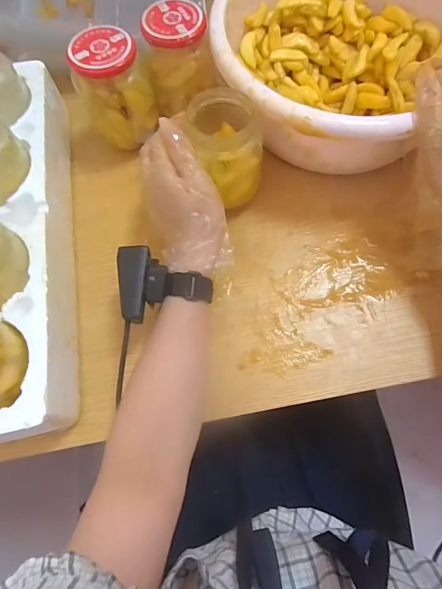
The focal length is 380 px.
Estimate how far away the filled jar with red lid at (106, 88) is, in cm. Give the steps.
Edges: (90, 26), (137, 149)
True span ≈ 15.3 cm
Span in pixels = √((137 - 90)² + (149 - 26)²) = 132 px
Distance from the camera = focal length · true span / span in pixels = 380 · 15.3 / 132 = 44.0 cm
